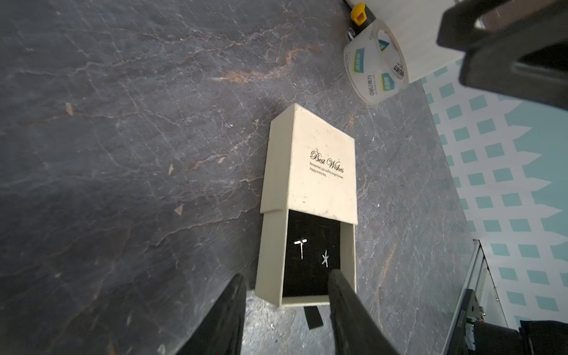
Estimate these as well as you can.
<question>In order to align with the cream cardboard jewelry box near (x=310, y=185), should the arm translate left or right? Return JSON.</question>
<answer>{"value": "right"}</answer>
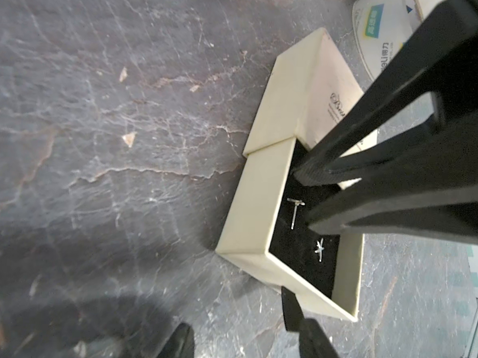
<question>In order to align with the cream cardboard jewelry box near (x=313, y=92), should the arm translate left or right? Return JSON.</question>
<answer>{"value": "right"}</answer>
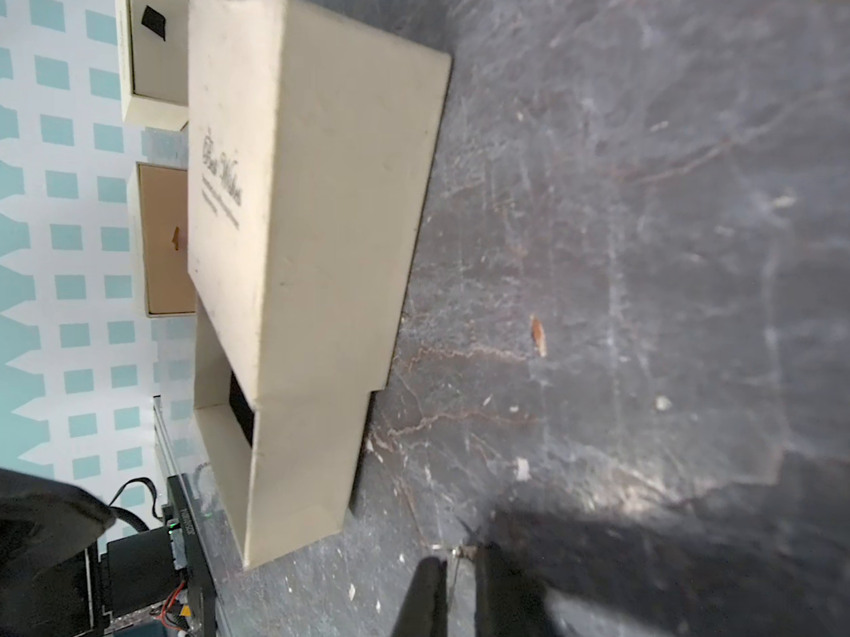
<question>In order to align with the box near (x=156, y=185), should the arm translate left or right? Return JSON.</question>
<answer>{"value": "left"}</answer>
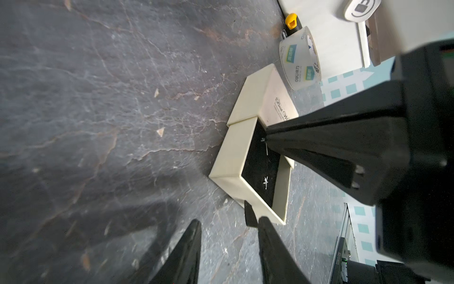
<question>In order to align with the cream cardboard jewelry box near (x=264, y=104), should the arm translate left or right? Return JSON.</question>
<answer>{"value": "right"}</answer>
